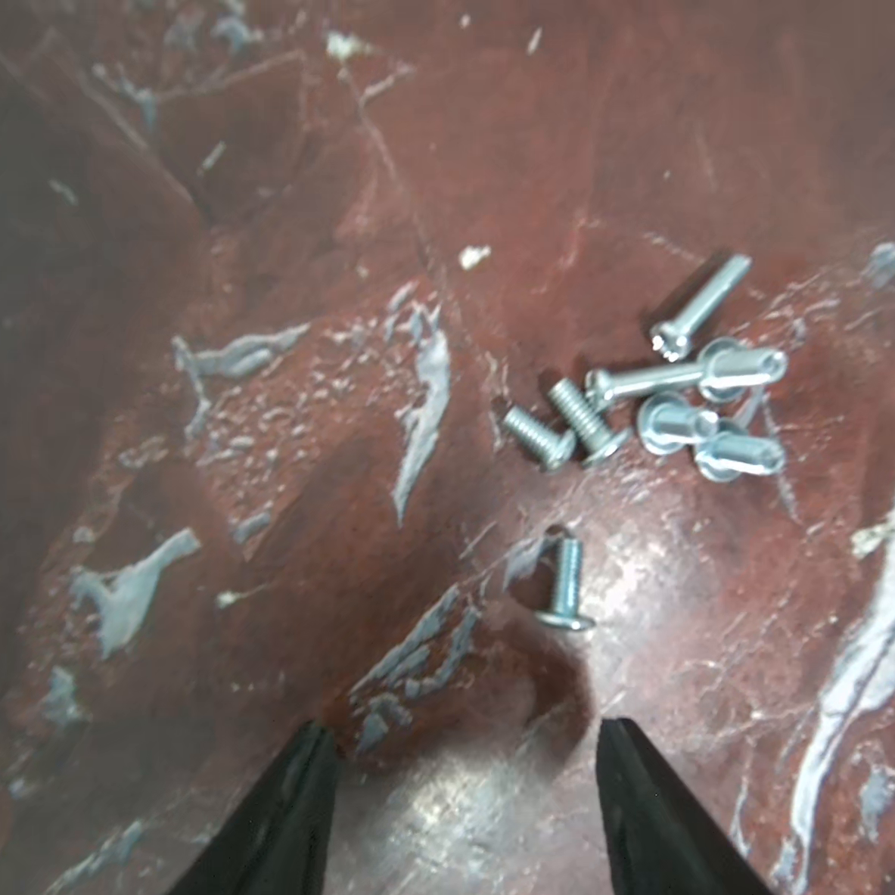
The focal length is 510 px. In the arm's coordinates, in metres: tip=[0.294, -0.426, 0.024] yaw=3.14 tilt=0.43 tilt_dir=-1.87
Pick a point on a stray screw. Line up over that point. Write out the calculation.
Stray screw: at (554, 445)
Where the gripper would land: (460, 718)
Error right in the picture ≈ 0.017 m
Error up in the picture ≈ 0.052 m
Picture right, in the arm's axes = (cos(yaw), sin(yaw)) = (cos(3.14), sin(3.14)) = (-1.000, 0.002)
Picture up, in the arm's axes = (-sin(yaw), cos(yaw)) = (-0.002, -1.000)
Move = error right · picture right + error up · picture up = 0.017 · (-1.000, 0.002) + 0.052 · (-0.002, -1.000) = (-0.017, -0.052) m
New position = tip + move = (0.294, -0.426) + (-0.017, -0.052) = (0.277, -0.478) m
Length of the move = √((-0.017)² + (-0.052)²) = 0.055 m
Lined up before moving (within 0.02 m)? 0.055 ≥ 0.02, so no
